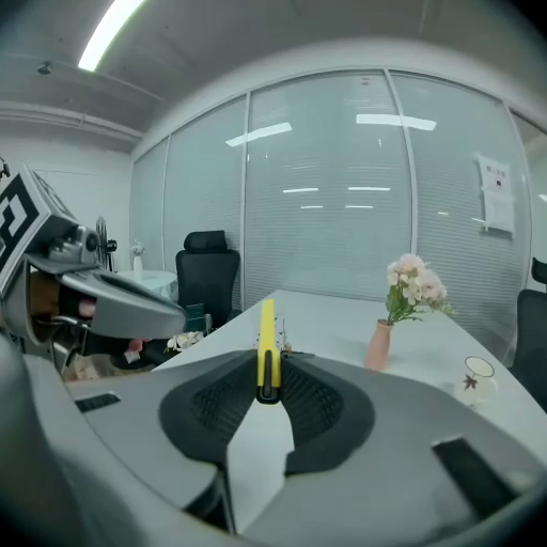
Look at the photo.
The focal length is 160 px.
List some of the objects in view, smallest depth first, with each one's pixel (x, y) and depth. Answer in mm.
1. pink vase: [377, 356], 343 mm
2. white round table: [163, 283], 1191 mm
3. black office chair: [206, 270], 1198 mm
4. white vase: [138, 270], 1224 mm

